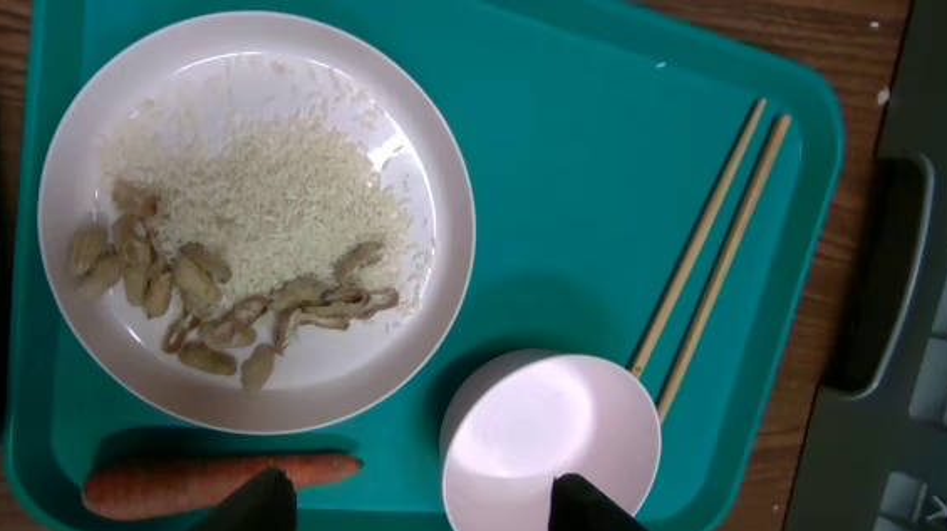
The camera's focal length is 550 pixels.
(1) State the up/down offset of the white plate at 257,64 from the gripper's pointing line in the end effector's frame. Measure in inches.
Solution: In the end effector frame, the vertical misalignment between the approach axis and the white plate at 257,64 is 2.4 inches up.
(2) Is the gripper going to be short of the white plate at 257,64 even after moving 4 inches in the direction it points? Answer yes or no.
Solution: Yes.
(3) How far from the camera would you say the carrot at 148,488 is? Measure in inches.
Solution: The distance between the lens and the carrot at 148,488 is 9.8 inches.
